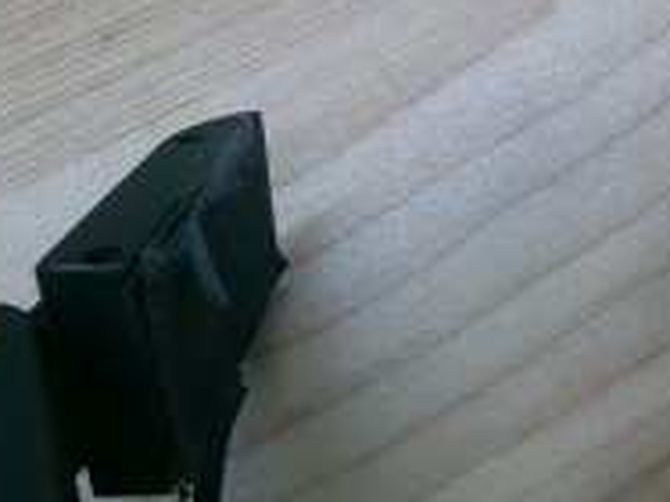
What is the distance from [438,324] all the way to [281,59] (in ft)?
0.162

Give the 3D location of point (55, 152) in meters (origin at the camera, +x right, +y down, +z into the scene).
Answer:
(-0.040, -0.015, 0.123)

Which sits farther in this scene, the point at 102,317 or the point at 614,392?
the point at 614,392

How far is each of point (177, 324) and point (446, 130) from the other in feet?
0.180

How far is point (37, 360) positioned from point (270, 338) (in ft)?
0.134

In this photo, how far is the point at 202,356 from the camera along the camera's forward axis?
8.0 cm

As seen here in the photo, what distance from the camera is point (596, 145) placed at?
10.8 centimetres

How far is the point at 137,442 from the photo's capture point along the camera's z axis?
75 millimetres

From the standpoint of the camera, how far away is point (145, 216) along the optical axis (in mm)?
76

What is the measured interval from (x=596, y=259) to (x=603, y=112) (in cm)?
2.3

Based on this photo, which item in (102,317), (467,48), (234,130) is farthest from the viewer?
(467,48)

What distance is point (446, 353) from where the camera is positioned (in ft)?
0.333

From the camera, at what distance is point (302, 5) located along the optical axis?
126 mm

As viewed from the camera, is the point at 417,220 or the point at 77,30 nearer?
the point at 417,220

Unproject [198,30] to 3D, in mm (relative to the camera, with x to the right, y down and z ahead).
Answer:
(-21, -35, 127)

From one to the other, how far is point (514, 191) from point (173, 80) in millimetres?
55

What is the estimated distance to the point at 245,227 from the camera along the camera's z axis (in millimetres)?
89

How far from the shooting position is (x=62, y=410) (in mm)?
69

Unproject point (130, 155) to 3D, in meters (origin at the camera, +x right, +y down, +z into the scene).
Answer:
(-0.029, -0.014, 0.121)

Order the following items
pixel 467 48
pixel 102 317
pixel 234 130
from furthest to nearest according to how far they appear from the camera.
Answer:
pixel 467 48 > pixel 234 130 > pixel 102 317

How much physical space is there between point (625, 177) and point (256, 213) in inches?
2.05

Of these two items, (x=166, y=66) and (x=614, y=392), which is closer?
(x=614, y=392)

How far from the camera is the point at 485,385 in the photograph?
9.9 cm
